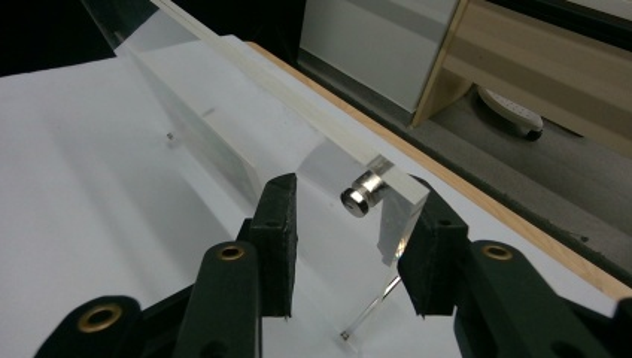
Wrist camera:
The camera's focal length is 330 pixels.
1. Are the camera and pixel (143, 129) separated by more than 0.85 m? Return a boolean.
False
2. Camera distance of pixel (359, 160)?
0.078 m
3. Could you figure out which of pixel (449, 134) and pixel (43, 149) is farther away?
Pixel (449, 134)
